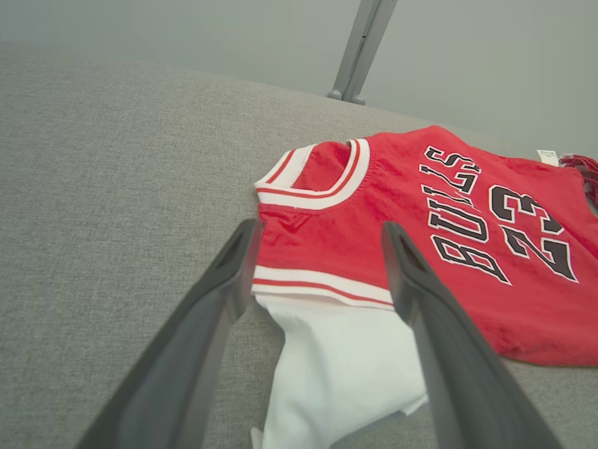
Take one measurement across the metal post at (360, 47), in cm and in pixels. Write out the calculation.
True size ≈ 7.6 cm
Endpoints: (347, 43), (376, 53)
Apparent size = √((376 − 347)² + (53 − 43)²) = 31 px
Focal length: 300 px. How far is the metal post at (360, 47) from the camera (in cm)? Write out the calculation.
Depth = focal length × true size / apparent size = 300 × 7.6 / 31 = 73.5 cm
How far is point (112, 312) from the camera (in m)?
0.156
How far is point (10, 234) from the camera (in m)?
0.166
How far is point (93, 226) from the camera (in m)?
0.183
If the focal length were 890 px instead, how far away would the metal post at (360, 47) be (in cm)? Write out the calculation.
Depth = focal length × true size / apparent size = 890 × 7.6 / 31 = 218.2 cm
